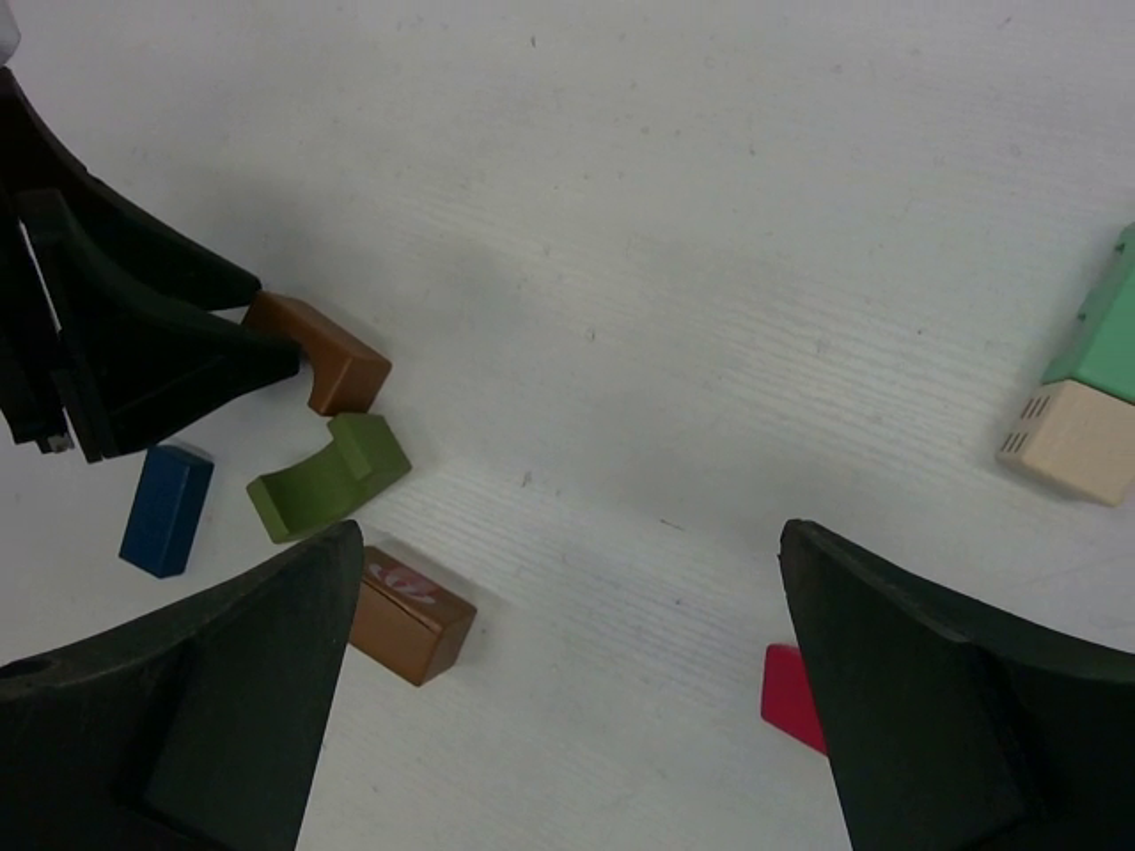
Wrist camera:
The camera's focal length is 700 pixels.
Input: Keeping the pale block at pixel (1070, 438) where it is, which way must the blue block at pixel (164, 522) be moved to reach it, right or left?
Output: right
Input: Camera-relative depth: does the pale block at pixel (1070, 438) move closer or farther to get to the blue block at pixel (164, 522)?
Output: farther
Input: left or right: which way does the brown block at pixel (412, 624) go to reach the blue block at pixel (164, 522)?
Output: left
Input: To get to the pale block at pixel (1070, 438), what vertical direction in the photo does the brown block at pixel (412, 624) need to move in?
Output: up
